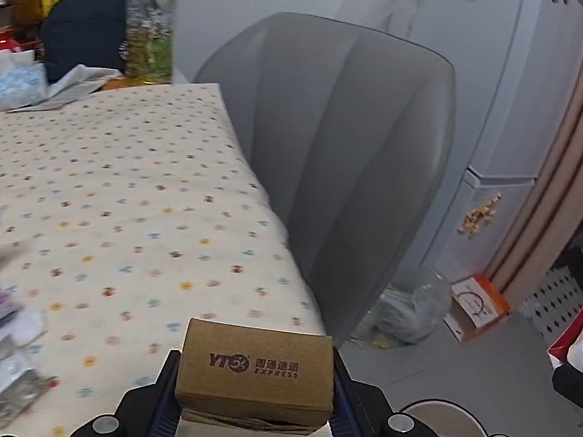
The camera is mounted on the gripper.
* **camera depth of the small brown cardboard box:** 95 millimeters
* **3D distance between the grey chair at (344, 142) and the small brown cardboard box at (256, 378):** 517 millimeters
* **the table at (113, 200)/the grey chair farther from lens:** The grey chair
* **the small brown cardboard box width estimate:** 44 millimeters
